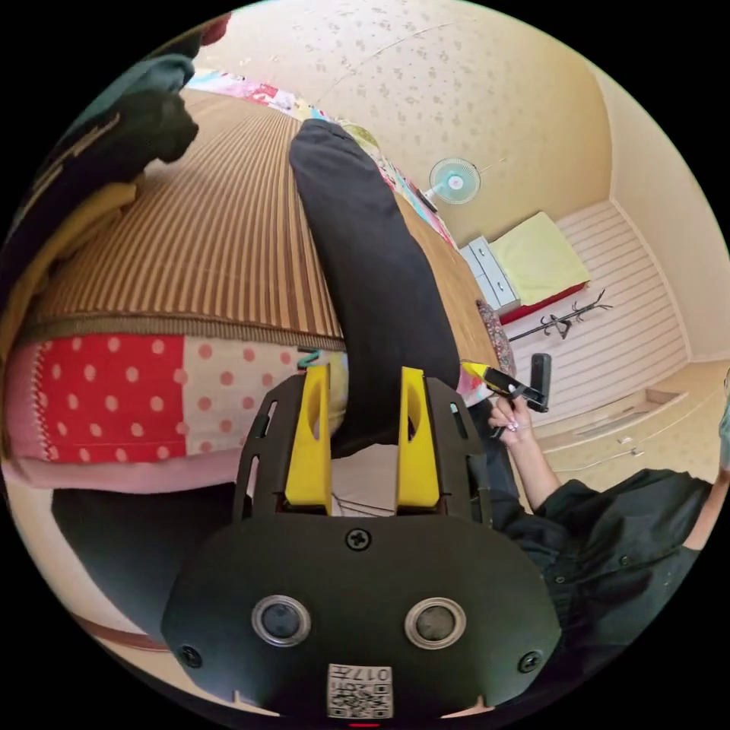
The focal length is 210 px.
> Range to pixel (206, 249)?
139 millimetres.
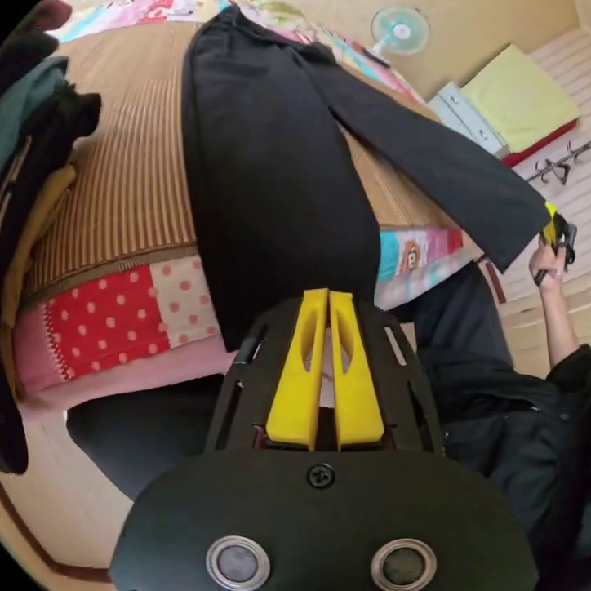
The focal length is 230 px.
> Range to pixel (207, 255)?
245 millimetres.
